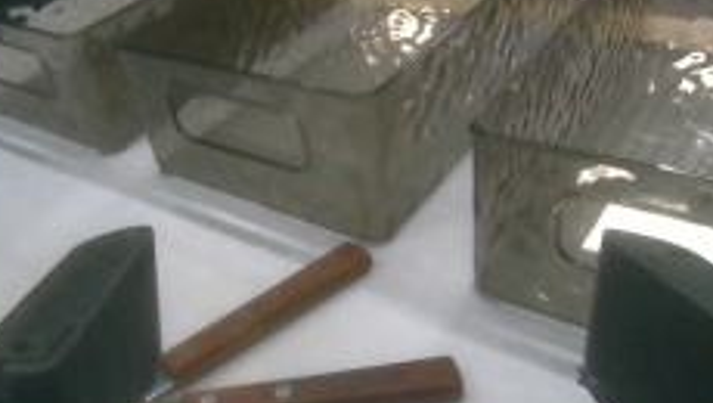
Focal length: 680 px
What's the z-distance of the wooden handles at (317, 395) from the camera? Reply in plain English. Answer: The image puts the wooden handles at (317, 395) at a depth of 230mm.
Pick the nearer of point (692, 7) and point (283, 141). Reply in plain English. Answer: Looking at point (692, 7) and point (283, 141), what sits nearer the lens is point (283, 141).
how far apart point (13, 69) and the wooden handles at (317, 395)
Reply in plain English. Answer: Point (13, 69) and the wooden handles at (317, 395) sit about 296mm from each other.
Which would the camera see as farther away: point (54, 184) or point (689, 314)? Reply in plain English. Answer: Depth comparison of point (54, 184) and point (689, 314): the farther is point (54, 184).
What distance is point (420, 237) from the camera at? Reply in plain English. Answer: The image puts point (420, 237) at a depth of 309mm.
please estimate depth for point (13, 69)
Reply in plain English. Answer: Measured from the camera, point (13, 69) is 398mm away.
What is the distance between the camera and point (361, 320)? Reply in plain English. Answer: From the viewpoint of this photo, point (361, 320) is 269mm away.
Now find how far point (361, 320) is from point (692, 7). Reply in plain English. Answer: The distance separating point (692, 7) and point (361, 320) is roughly 301mm.
